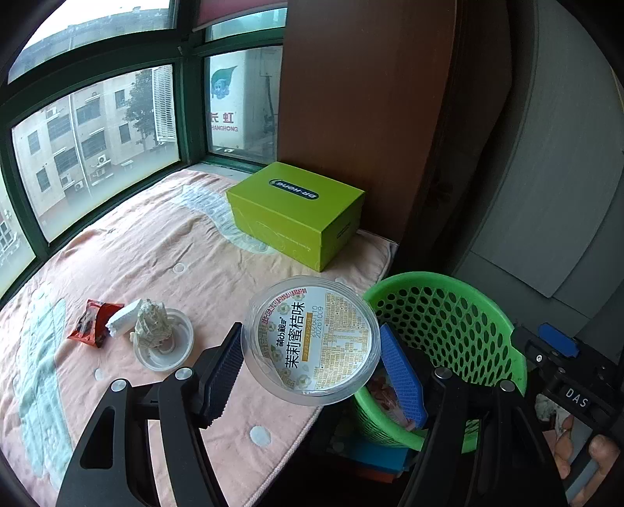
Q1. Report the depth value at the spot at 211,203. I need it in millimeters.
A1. 534 mm

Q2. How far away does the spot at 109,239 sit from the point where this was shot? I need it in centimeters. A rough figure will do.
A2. 42 cm

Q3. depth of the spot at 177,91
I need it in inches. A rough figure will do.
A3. 21 in

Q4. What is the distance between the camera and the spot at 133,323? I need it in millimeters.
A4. 255 mm

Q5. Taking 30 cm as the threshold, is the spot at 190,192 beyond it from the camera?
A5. Yes

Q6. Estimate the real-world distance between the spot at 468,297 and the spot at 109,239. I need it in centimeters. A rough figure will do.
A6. 75 cm

